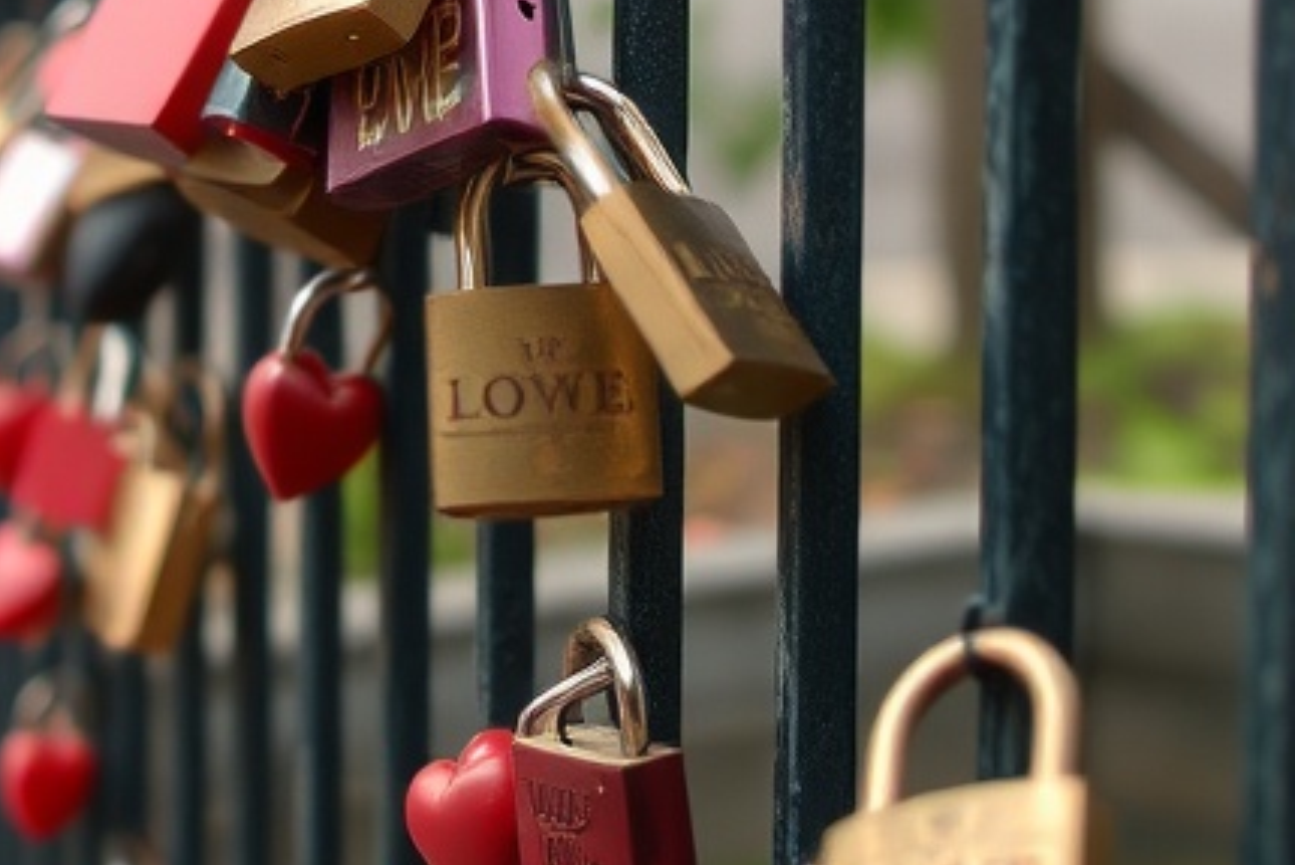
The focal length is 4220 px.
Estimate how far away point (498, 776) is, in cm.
74.3
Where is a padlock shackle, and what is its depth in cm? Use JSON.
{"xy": [956, 670], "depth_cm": 62.4}
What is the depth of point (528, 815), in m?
0.733
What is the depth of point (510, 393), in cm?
70.6
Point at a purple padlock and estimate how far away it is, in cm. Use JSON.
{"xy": [456, 58], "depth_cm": 73.5}
